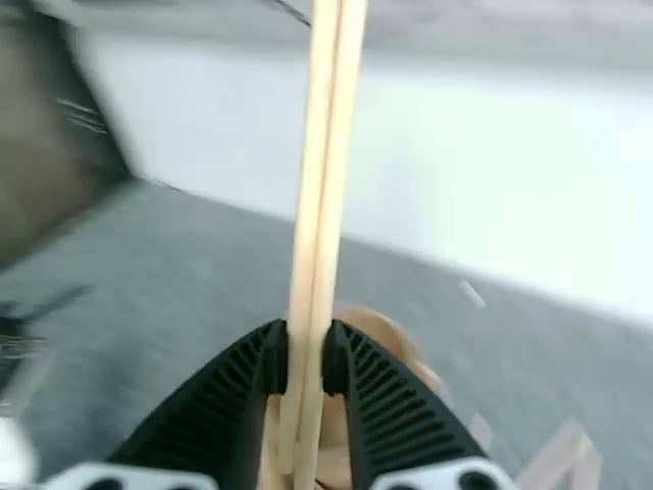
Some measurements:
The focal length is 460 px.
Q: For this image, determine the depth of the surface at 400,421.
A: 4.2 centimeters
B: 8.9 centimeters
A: B
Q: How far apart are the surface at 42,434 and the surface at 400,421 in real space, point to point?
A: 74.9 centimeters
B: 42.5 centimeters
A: B
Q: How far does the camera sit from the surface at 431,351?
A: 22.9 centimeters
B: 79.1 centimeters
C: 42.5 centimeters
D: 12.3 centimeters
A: C
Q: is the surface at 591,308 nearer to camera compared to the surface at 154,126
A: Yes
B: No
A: A
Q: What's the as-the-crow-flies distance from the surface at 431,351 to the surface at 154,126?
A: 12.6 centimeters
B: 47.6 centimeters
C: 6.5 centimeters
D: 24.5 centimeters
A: B
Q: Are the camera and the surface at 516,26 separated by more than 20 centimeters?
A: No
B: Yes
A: B
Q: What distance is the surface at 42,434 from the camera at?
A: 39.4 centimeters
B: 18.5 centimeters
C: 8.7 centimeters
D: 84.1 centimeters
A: A
